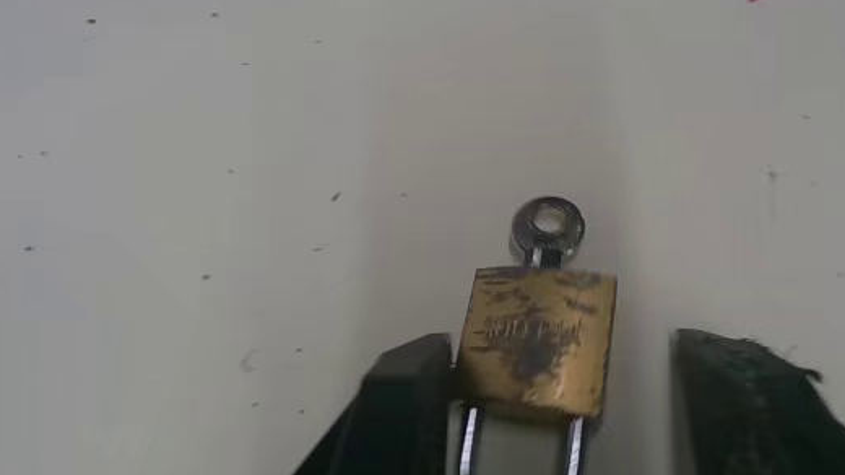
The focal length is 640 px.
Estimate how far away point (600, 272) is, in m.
0.100
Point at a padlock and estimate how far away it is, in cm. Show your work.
Location: (538, 322)
Opposite edges: (458, 359), (605, 377)
Apparent size = sqrt((605 - 458)^2 + (377 - 359)^2) = 148 px
Real size: about 2.3 cm
Distance from the camera = focal length * real size / apparent size = 640 * 2.3 / 148 = 9.9 cm
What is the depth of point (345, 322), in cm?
11.0
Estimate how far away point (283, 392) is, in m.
0.106
